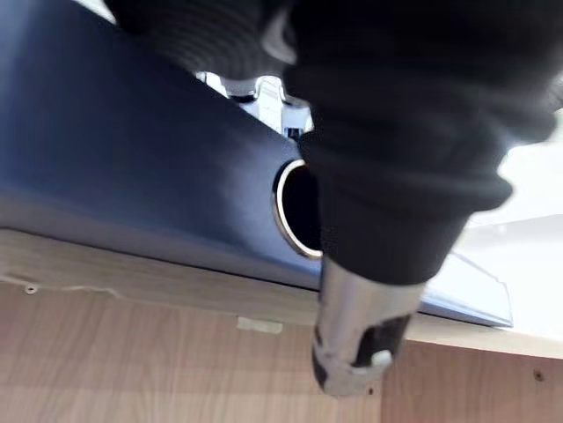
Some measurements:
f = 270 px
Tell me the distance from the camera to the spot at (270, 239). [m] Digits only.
0.084

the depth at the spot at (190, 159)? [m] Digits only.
0.076

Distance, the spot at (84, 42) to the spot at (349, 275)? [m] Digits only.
0.081

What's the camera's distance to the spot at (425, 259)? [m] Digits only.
0.065

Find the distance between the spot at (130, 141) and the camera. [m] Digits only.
0.068

